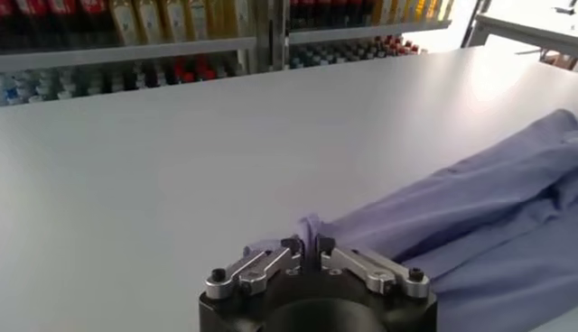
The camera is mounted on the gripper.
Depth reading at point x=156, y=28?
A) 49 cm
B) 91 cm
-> B)
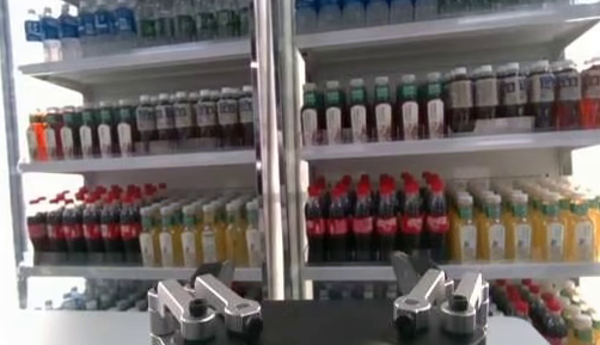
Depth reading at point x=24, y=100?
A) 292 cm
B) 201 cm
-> B)
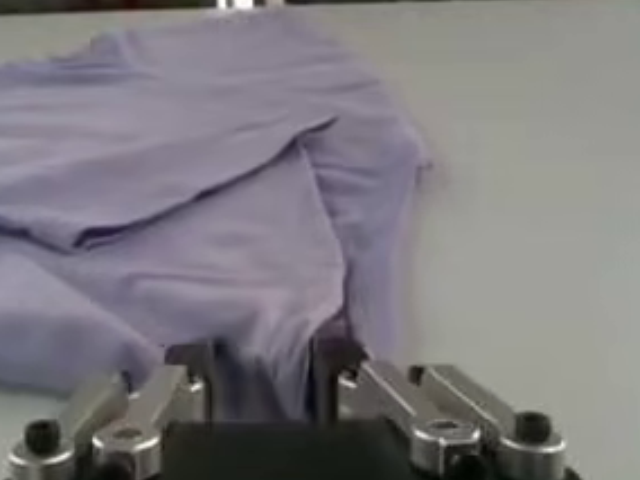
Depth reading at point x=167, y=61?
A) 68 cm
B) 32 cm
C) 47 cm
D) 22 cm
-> C)
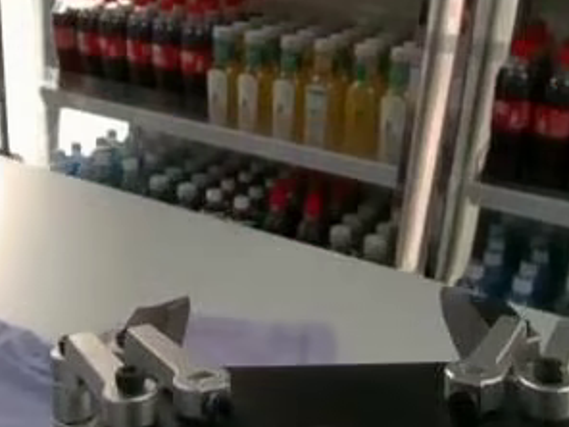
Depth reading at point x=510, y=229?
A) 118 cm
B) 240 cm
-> A)
